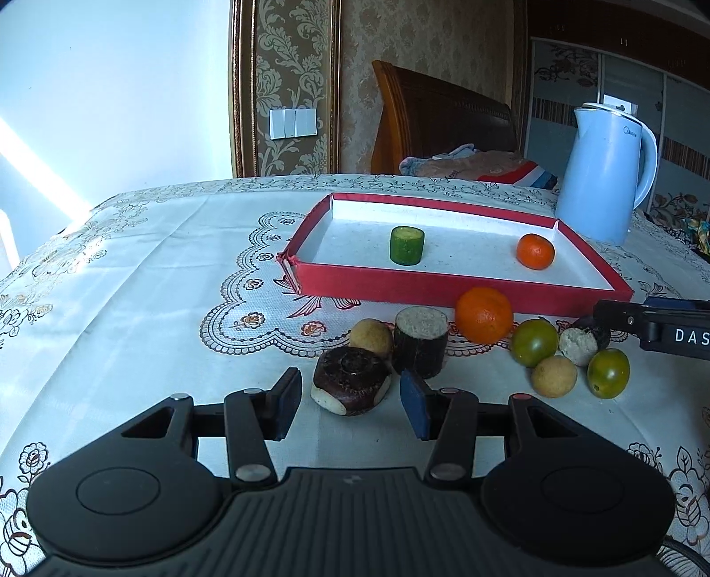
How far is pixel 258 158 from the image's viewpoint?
0.868 metres

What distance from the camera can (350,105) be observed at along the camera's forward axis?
43.13 inches

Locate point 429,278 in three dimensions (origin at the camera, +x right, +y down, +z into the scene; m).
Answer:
(0.058, -0.013, 0.241)

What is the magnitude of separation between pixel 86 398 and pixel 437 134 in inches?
62.15

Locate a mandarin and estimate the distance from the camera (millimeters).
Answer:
(536, 251), 312 millimeters

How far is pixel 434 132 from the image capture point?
136.1cm

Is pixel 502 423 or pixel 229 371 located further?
pixel 229 371

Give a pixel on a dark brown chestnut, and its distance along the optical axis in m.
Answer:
[350,386], 0.166 m

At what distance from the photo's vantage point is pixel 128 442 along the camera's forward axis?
0.061m

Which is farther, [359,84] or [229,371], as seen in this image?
[359,84]

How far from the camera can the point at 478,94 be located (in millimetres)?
1728

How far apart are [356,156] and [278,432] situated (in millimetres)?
1273

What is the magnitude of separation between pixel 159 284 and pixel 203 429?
23.8 centimetres

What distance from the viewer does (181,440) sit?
0.069 m

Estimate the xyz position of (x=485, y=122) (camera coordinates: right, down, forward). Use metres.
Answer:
(0.876, -1.122, 1.826)

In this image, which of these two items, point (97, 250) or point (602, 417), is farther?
point (97, 250)

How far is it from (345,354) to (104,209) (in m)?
0.607

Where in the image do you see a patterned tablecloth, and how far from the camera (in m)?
[155,275], 0.290 m

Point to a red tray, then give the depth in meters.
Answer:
(448,289), 0.245 meters

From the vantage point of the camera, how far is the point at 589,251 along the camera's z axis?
1.030 feet

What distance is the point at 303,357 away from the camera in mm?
211
